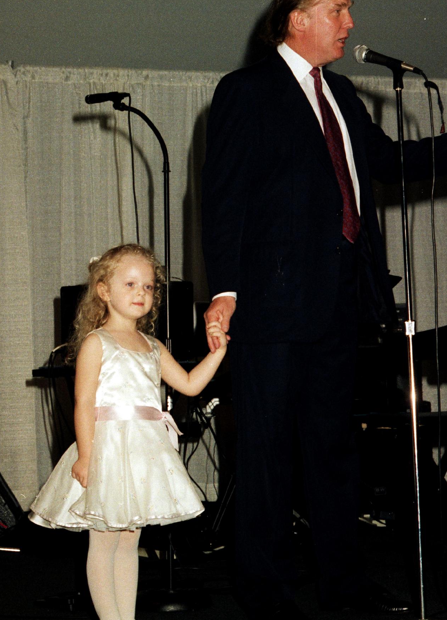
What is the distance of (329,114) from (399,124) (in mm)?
365

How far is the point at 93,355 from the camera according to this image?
213cm

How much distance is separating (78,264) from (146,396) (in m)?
2.97

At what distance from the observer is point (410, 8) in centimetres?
431

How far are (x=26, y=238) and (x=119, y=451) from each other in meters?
3.07

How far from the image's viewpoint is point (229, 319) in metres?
2.17

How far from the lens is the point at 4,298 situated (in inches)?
191

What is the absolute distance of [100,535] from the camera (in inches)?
81.9

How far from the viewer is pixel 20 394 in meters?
4.85

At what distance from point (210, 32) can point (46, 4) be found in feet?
2.91

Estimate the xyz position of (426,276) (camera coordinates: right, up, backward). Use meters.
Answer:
(1.27, 0.21, -5.33)

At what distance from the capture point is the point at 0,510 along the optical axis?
443 cm

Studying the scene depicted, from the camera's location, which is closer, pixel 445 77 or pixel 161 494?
pixel 161 494

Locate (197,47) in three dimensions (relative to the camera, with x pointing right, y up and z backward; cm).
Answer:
(-14, 147, -480)

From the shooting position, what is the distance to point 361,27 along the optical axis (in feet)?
14.8

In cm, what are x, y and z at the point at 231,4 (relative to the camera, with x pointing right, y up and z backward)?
(4, 153, -430)

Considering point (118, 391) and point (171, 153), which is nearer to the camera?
point (118, 391)

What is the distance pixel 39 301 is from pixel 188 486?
3.07 metres

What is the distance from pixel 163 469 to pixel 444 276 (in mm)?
3634

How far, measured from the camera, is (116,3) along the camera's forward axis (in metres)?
4.25

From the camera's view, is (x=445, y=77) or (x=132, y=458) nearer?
(x=132, y=458)
